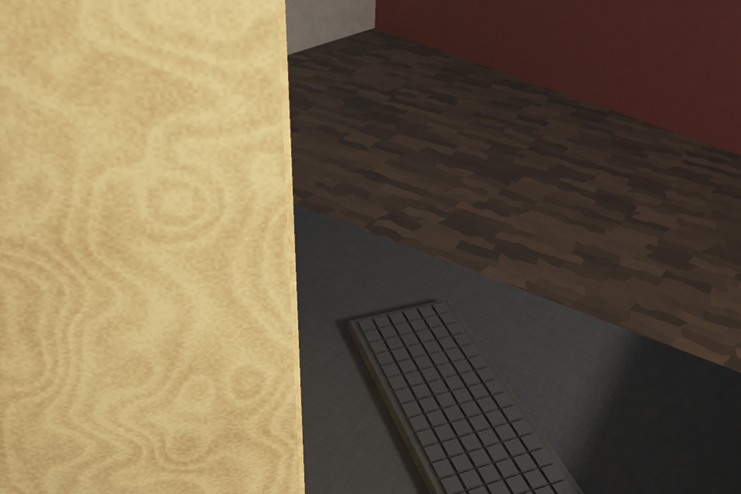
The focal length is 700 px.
What's the depth of the spot at 641,291 in this frame? Roughly 2.42m.
What's the depth of the spot at 362,133 in this frame? Roughly 3.34m.
What's the depth of the spot at 181,275 in this frame? Roughly 0.36m.
What's the depth of the spot at 652,181 in this frame? Roughly 3.05m.
What's the depth of the spot at 581,45 in this frame? Roughly 3.62m.
What's the depth of the spot at 56,397 in this frame? Roughly 0.39m.
Next, the distance between the spot at 181,275 and the spot at 652,181. Roughly 3.01m.
What is the depth value of the spot at 135,325? Roughly 0.37m.
